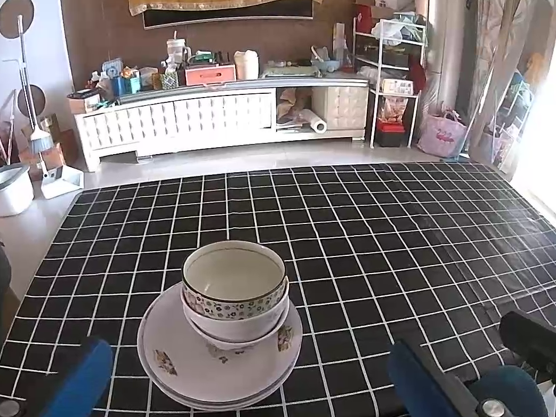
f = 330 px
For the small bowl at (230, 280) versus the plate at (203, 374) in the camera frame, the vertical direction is up.
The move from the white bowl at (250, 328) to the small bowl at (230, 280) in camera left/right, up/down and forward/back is 2.0 cm left, 4.3 cm up and 2.6 cm forward.
